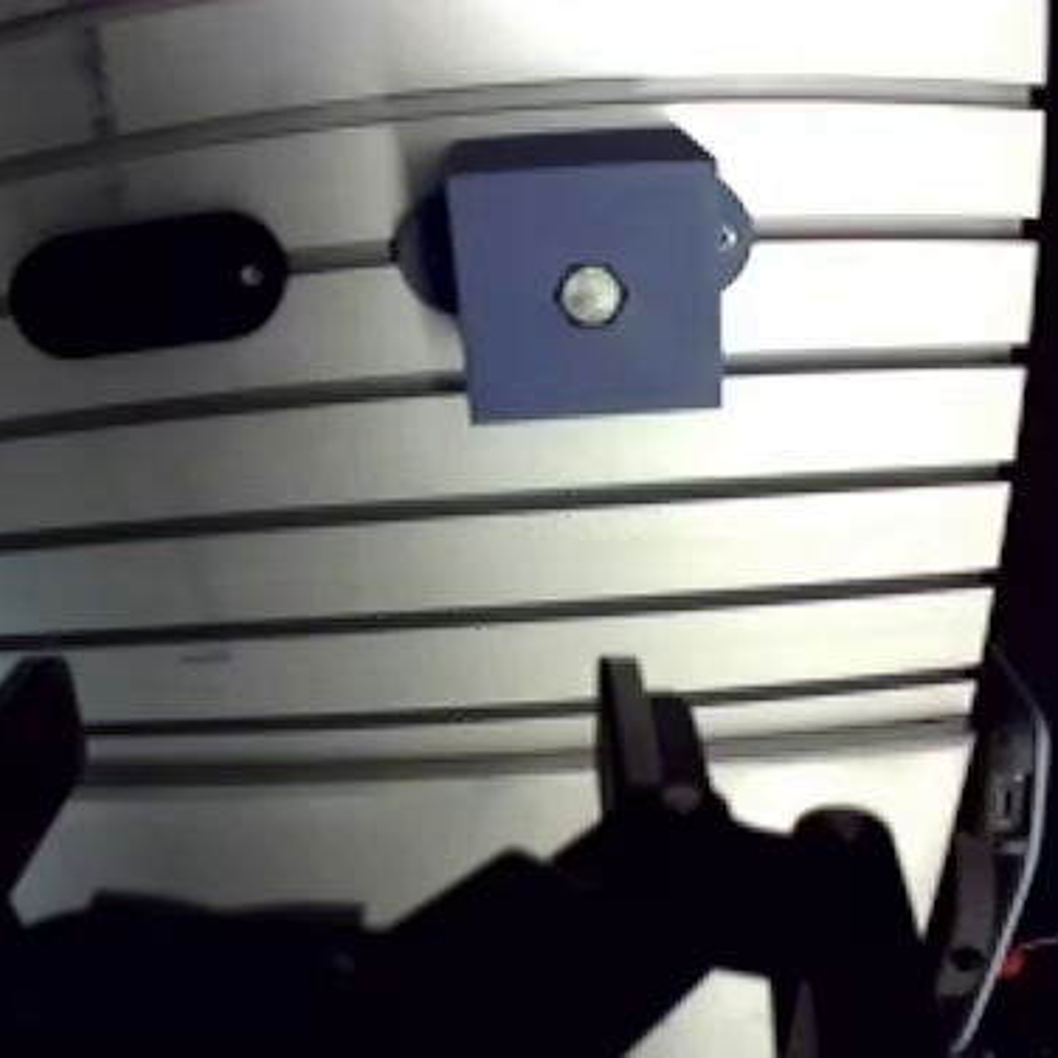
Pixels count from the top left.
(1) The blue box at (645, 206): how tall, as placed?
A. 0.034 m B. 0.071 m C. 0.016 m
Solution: B
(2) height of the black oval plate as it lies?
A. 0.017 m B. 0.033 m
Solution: A
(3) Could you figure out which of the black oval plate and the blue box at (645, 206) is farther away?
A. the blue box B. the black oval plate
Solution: B
